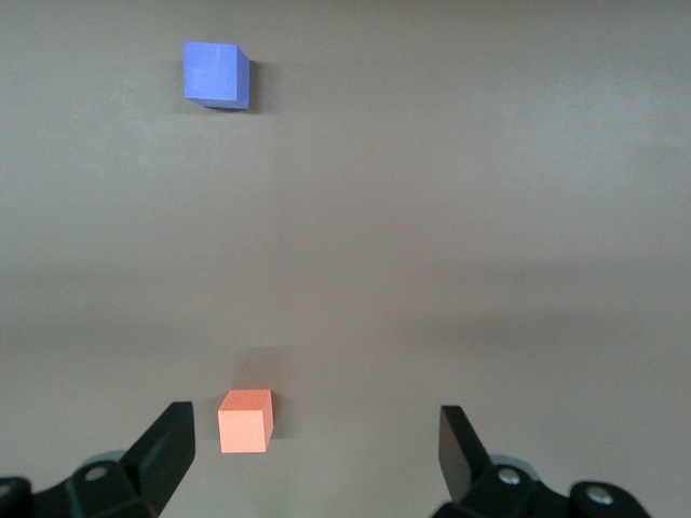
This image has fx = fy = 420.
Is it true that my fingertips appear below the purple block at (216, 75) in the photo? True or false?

True.

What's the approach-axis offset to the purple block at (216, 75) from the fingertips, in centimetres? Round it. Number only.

33

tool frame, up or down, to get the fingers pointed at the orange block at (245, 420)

down

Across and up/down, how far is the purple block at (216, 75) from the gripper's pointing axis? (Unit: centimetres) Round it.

left 13, then up 23

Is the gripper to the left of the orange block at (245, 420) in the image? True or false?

False.

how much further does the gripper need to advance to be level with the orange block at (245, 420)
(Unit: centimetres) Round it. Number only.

37

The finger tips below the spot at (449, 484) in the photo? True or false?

False.

